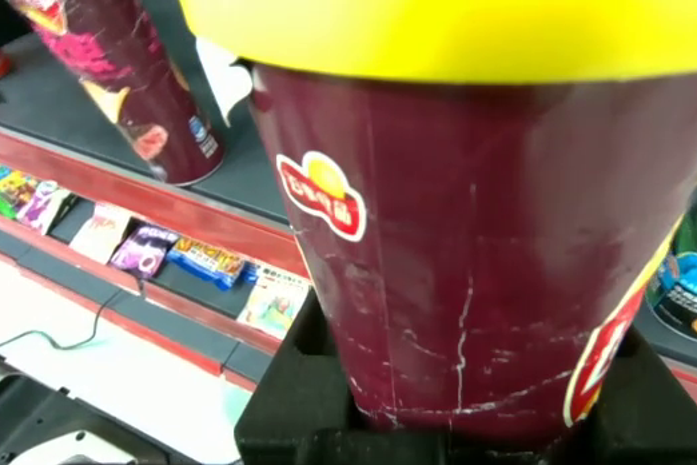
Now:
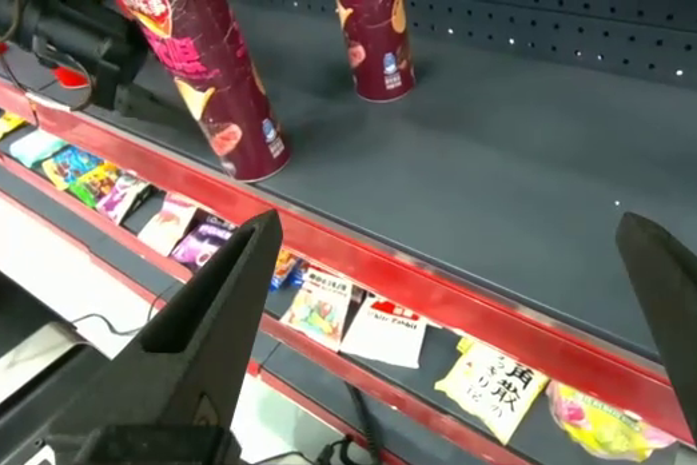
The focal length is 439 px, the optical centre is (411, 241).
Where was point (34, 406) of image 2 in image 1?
out of view
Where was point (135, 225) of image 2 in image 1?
[64, 233]
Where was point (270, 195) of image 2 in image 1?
[209, 199]
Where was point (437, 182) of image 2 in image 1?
hidden
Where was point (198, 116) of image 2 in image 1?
[114, 120]
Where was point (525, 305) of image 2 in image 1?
hidden
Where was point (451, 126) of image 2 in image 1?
hidden
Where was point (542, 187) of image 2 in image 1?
hidden
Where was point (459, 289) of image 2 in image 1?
hidden
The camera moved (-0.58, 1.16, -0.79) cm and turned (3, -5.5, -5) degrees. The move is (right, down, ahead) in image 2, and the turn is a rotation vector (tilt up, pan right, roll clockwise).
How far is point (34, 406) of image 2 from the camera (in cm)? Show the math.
In image 1: out of view, so can't triangulate
Depth ~ 40.7 cm
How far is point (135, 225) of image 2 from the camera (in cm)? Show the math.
In image 1: (64, 233)
Lens distortion: small
With the camera's turn undone = (64, 233) rotated by (-3, 5.5, 5) degrees = (129, 229)
Shift in x = 129 - 135 = -6 px, too small to triangulate
Depth ~ 97.9 cm
